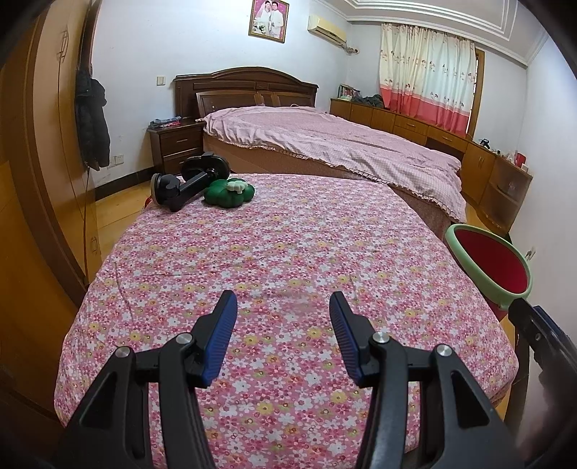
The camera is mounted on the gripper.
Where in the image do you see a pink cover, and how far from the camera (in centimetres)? (325, 144), 113.4 cm
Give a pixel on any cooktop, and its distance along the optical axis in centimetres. I can't tell, because I don't see any cooktop.
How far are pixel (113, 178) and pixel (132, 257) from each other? 193.2 cm
